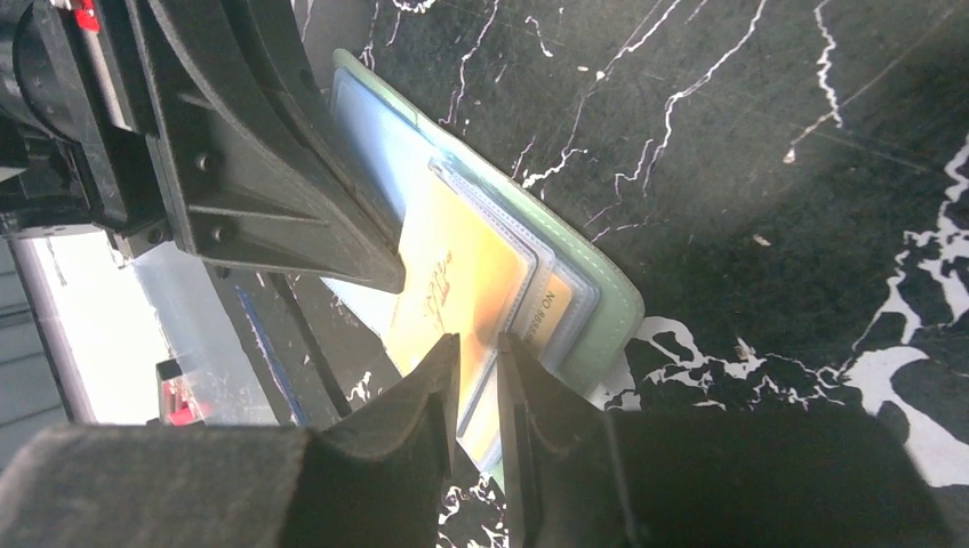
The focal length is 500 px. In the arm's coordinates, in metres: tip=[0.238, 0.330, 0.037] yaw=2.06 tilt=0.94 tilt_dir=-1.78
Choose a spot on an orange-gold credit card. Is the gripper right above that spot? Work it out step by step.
Orange-gold credit card: at (469, 271)
Where the gripper would land: (491, 324)
Error right in the image ≈ -0.011 m
Error up in the image ≈ 0.015 m
Image right, in the arm's axes = (cos(yaw), sin(yaw)) = (cos(2.06), sin(2.06)) = (-0.470, 0.883)
Image up, in the arm's axes = (-sin(yaw), cos(yaw)) = (-0.883, -0.470)
Move = error right · image right + error up · image up = -0.011 · (-0.470, 0.883) + 0.015 · (-0.883, -0.470) = (-0.008, -0.017) m
New position = tip + move = (0.238, 0.330) + (-0.008, -0.017) = (0.230, 0.313) m
Distance to move = √((-0.008)² + (-0.017)²) = 0.019 m
Lined up (within 0.02 m)? 0.019 < 0.02, so yes
